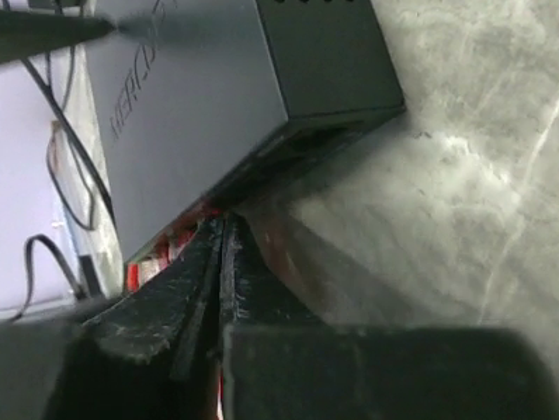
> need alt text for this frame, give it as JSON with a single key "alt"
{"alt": "Wrist-camera view of a dark box with lettering on its side, above a grey marbled surface, with black gripper parts in the foreground and cables at left."}
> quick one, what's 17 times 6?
17 times 6 is 102.
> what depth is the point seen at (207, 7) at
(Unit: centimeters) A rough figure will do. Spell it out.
Eleven centimetres
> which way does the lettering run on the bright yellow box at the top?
The box at the top is dark grey or black, not yellow, and its lettering runs diagonally up its left face.
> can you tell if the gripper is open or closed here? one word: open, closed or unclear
Unclear
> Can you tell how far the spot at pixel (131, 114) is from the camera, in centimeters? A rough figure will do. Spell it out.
Eighteen centimetres
